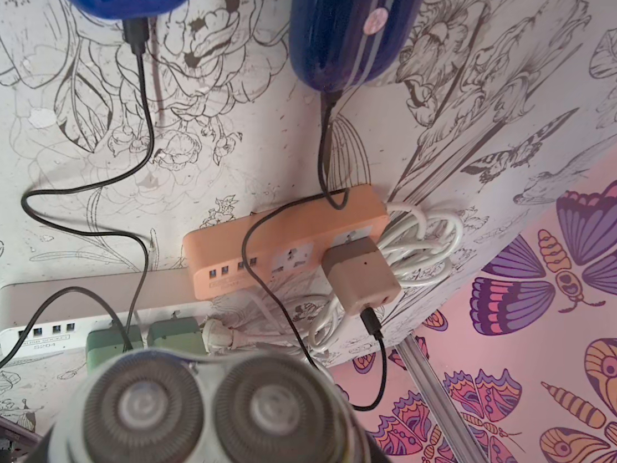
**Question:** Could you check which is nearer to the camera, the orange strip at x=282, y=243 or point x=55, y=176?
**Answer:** point x=55, y=176

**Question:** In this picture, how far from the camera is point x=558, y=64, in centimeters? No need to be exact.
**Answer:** 31 centimeters

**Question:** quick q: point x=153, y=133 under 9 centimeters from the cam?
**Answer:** no

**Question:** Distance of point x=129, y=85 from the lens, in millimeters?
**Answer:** 159 millimeters

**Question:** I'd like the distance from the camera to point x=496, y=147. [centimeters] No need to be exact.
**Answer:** 37 centimeters

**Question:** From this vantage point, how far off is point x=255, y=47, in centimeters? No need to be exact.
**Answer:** 18 centimeters

